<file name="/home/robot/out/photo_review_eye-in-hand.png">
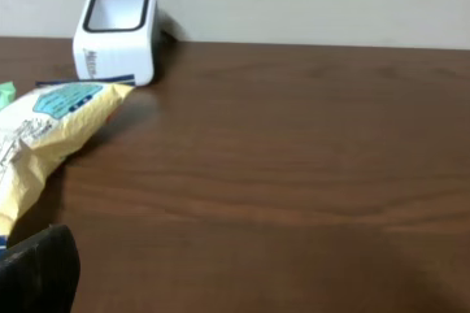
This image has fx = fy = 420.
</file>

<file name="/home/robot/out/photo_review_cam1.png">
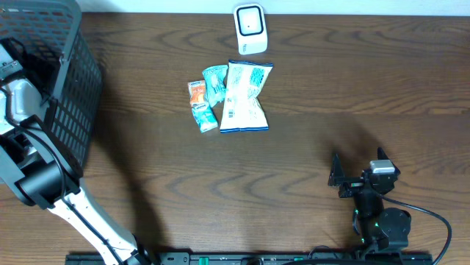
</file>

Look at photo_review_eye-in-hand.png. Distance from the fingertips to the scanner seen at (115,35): 43 centimeters.
